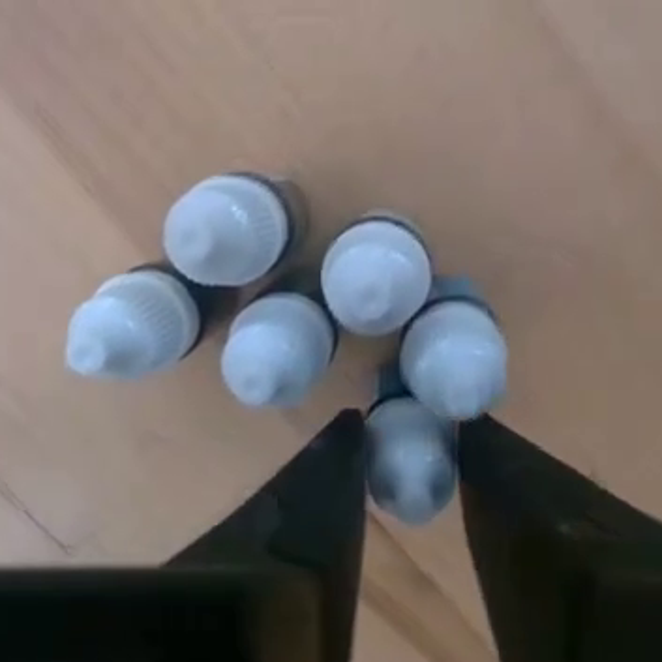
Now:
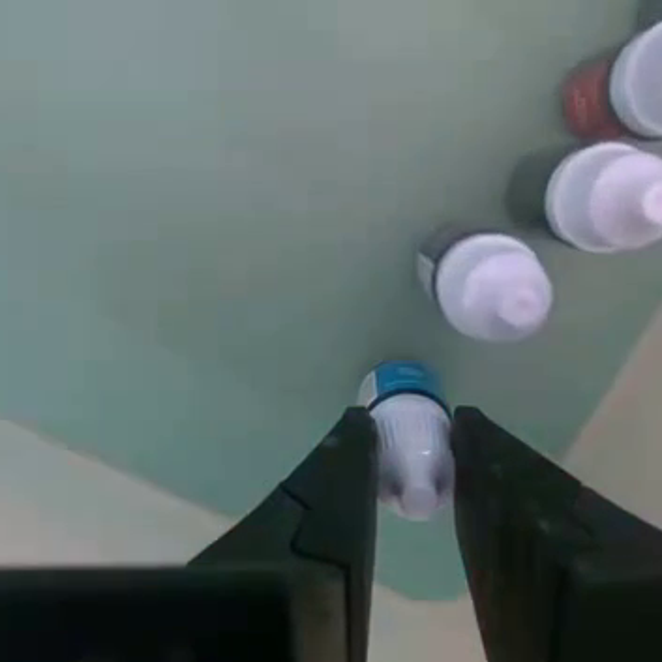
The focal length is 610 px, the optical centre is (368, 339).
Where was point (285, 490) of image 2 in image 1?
on the gripper
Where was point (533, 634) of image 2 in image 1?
on the gripper
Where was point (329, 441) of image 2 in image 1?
on the gripper
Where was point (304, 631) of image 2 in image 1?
on the gripper
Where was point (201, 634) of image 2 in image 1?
on the gripper
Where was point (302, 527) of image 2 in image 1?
on the gripper
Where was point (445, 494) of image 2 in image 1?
on the gripper
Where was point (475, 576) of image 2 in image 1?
on the gripper
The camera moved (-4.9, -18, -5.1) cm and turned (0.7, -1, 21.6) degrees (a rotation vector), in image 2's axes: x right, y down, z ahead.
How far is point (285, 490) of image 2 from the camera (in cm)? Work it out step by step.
In image 1: it moves with the camera, so can't triangulate
Depth ~ 7.1 cm
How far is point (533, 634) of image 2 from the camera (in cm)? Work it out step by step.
In image 1: it moves with the camera, so can't triangulate
Depth ~ 6.2 cm
